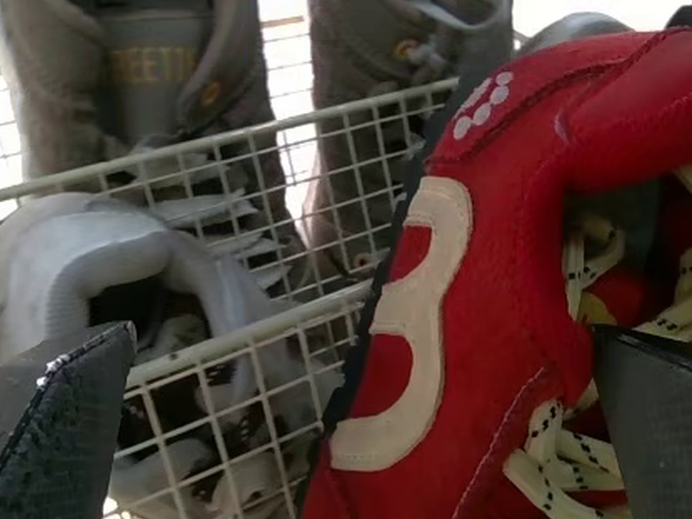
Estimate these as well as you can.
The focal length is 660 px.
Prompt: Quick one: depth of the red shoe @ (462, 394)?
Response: 4.3 in from the camera.

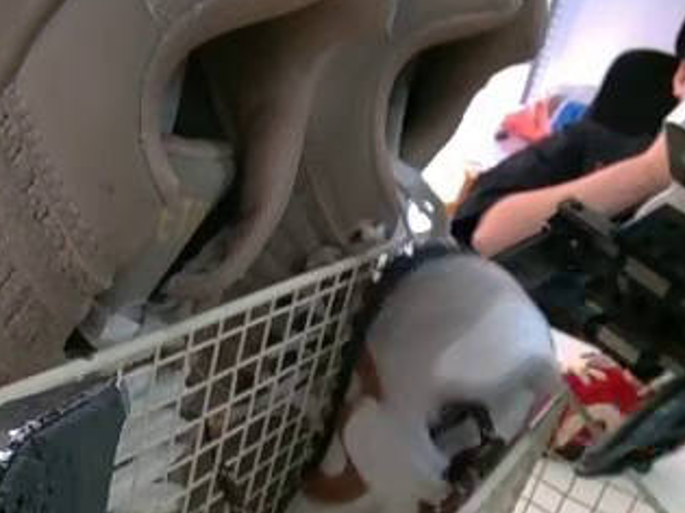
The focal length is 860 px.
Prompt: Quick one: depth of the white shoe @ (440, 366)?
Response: 10.5 in from the camera.

